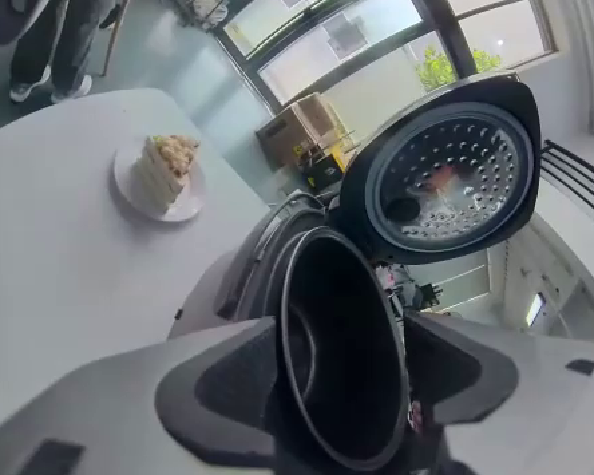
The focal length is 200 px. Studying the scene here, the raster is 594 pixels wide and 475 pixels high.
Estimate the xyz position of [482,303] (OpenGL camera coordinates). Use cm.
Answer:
(526.1, -212.8, -430.5)

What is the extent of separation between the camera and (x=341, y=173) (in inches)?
91.40

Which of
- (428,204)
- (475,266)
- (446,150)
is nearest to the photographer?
(446,150)

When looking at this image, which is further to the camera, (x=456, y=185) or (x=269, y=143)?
(x=269, y=143)

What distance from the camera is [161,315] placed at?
9.19 inches

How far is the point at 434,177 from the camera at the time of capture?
0.639 feet

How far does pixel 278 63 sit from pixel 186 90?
1404mm

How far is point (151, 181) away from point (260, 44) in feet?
9.49

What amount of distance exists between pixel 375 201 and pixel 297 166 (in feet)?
7.83

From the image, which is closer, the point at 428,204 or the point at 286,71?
the point at 428,204

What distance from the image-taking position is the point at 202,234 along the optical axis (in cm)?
32.3

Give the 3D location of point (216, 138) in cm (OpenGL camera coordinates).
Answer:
(-69.5, 79.3, -154.1)

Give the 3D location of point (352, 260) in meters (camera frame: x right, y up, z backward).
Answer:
(0.074, -0.032, -0.266)

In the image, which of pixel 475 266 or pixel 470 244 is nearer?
pixel 470 244

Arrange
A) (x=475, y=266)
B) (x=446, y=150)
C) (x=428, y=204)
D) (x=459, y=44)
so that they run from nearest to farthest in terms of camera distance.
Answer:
(x=446, y=150)
(x=428, y=204)
(x=459, y=44)
(x=475, y=266)

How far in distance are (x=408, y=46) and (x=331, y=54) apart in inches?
39.30

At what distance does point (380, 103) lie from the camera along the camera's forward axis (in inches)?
84.97

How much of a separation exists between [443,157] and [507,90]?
0.320 feet

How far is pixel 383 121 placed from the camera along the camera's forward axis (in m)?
2.30

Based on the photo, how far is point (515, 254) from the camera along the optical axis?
2467 mm

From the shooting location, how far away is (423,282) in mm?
4076

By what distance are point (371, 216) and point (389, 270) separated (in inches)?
112.79

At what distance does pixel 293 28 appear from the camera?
5.699 ft
